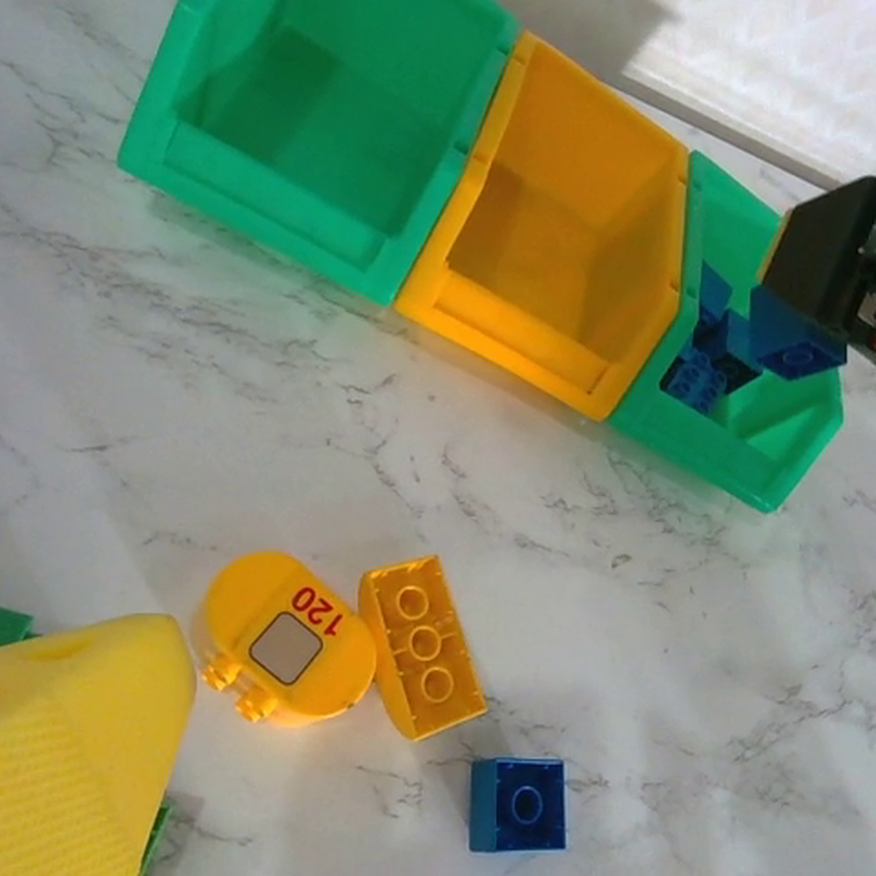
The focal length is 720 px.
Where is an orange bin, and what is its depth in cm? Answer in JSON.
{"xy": [550, 263], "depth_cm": 43.3}
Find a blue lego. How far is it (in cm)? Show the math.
Pixel: (517, 794)
Edge pixels: (471, 804), (563, 804)
Apparent span = 563 - 471 = 92 px
Real span: about 3.5 cm
Depth = focal length * real span / apparent span = 720 * 3.5 / 92 = 27.4 cm
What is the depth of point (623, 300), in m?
0.394
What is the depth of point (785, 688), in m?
0.397
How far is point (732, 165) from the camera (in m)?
0.629
